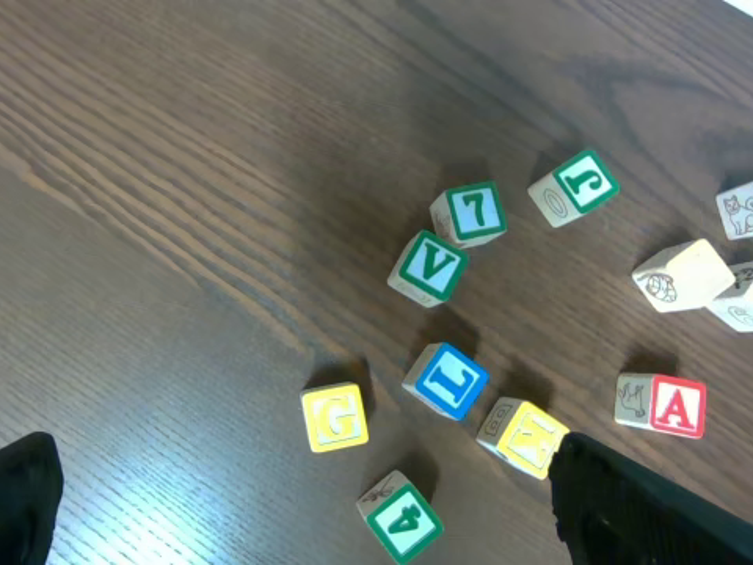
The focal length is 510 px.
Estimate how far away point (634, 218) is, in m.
0.32
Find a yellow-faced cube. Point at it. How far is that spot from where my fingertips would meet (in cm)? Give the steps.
Where the fingertips would meet: pixel (297, 463), depth ≈ 9.5 cm
Yellow-faced cube: pixel (331, 402), depth ≈ 26.3 cm
Forward = object depth − fingertip depth = 26.3 − 9.5 = 16.8 cm
Right of the fingertips ≈ 1.6 cm
Down from the fingertips ≈ 2.8 cm
Straight-line distance = √(forward² + right² + down²) = √(16.8² + 1.6² + 2.8²) = 17.1 cm
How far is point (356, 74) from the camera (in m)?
0.32
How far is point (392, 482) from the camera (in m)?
0.27
